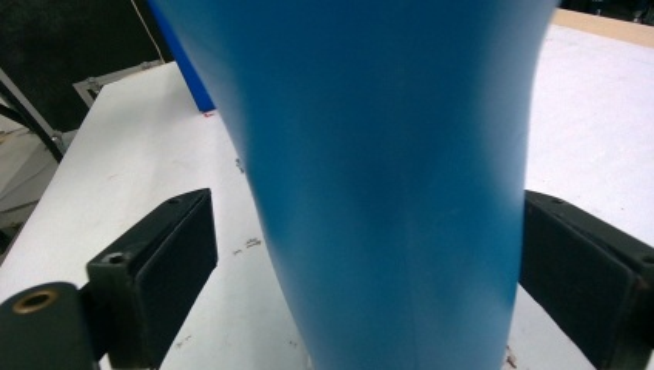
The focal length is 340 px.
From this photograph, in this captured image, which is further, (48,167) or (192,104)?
(48,167)

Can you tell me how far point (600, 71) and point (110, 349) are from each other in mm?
336

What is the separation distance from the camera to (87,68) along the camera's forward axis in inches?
61.35

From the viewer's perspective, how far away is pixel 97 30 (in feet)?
4.841

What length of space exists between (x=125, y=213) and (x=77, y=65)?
68.95 inches

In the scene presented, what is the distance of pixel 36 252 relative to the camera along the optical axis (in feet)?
0.726

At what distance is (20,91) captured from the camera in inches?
62.42

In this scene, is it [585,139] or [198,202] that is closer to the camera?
[198,202]

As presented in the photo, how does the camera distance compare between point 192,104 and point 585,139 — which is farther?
point 192,104

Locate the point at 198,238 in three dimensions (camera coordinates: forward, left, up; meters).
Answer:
(0.084, 0.032, -0.014)

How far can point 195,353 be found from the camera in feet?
0.482

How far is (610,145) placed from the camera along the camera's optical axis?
7.62 inches

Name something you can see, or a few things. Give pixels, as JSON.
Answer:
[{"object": "bottle", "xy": [386, 178]}]

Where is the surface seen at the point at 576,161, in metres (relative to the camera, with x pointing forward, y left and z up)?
(0.190, -0.142, 0.013)

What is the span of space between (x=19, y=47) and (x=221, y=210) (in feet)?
6.241

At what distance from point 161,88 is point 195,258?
40.4 centimetres

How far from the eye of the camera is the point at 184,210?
0.080m

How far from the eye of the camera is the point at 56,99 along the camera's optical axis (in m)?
1.619
